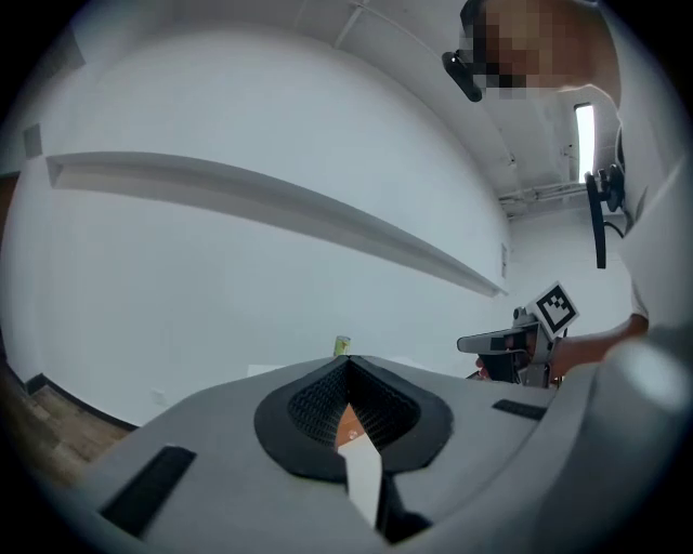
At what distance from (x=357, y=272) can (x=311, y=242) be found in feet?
1.006

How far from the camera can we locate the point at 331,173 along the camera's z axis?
2.242 feet

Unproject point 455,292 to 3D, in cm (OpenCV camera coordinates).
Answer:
(107.3, 16.3, 146.8)

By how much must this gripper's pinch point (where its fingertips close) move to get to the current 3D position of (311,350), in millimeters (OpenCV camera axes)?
(-200, 330, 687)

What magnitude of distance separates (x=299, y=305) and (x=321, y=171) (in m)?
0.638

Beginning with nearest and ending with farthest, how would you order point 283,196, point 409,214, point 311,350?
point 283,196
point 311,350
point 409,214

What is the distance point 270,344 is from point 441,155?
6.365 feet

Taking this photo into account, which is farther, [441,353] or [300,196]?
[441,353]

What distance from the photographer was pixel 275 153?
561 mm

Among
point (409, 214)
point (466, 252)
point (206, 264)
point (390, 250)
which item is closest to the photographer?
point (206, 264)

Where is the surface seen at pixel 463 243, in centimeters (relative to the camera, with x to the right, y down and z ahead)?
(103.9, -29.3, 128.0)

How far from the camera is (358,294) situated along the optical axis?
93.0cm

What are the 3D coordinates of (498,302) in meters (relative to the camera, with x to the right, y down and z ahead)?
(2.751, 0.477, 2.357)

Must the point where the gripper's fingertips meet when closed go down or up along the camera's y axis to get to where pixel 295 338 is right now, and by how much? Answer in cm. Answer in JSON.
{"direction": "down", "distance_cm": 25.2}

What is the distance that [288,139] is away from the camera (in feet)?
1.909

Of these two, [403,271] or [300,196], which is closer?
[300,196]

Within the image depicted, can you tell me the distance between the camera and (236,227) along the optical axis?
2.078ft

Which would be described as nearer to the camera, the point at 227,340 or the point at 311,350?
the point at 227,340

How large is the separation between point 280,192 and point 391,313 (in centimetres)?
94.7

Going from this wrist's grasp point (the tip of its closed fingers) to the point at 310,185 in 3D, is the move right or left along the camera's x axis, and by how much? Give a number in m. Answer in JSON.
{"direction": "left", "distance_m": 0.171}

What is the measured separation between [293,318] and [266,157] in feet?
2.404

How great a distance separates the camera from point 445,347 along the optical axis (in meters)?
1.417

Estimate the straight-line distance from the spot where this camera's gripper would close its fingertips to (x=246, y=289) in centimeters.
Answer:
71.6

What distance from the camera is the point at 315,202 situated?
2.455ft

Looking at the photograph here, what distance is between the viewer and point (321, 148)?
65.6 cm

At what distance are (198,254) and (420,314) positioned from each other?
4.664 ft

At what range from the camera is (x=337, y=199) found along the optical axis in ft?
2.280
